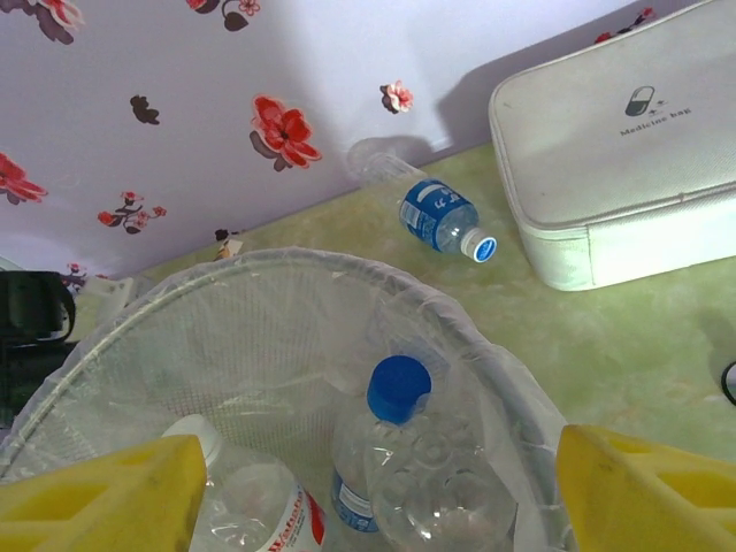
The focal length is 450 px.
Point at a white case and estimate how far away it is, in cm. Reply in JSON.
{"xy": [614, 135], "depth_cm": 38.6}
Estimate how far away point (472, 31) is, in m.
0.491
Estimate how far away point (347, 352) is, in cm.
24.1
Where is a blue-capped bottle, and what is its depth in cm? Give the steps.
Pixel: (435, 213)
Edges: (411, 233), (446, 184)
Size in the image = √((446 − 411)² + (233 − 184)²) = 60 px
Physical size ≈ 6.5 cm
Distance from the camera = focal length × physical size ÷ size in the image = 450 × 6.5 ÷ 60 = 48.8 cm
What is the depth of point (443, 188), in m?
0.494
